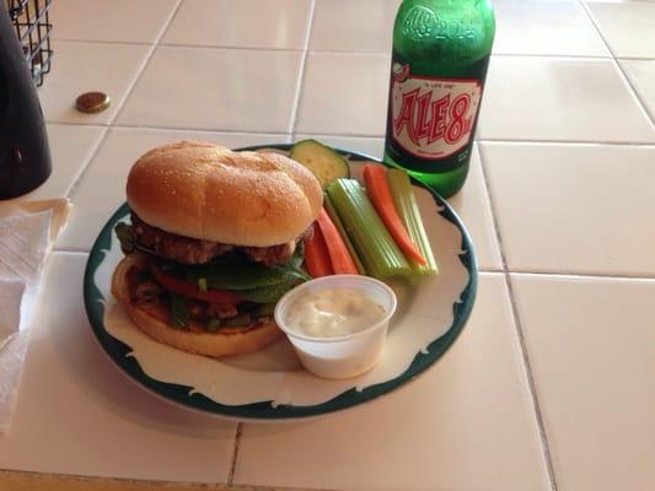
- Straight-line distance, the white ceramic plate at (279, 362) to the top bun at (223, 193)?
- 10.7 cm.
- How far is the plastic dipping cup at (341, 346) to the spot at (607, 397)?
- 16.3 cm.
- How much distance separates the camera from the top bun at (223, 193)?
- 59.2 cm.
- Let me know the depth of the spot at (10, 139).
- 73.5 cm.
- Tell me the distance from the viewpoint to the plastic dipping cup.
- 57.0 cm.
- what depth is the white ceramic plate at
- 61.4 cm.
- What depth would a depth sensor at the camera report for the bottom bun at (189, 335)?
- 60.2 cm.
